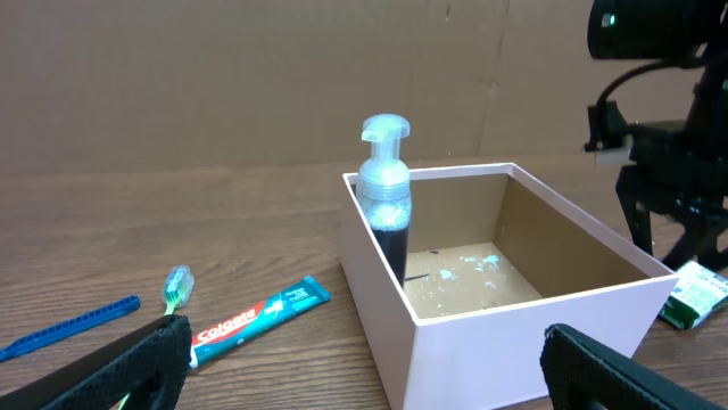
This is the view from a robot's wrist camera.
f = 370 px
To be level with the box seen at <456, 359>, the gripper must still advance 0.083m.
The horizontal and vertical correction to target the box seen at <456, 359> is 0.054m to the right and 0.102m down.
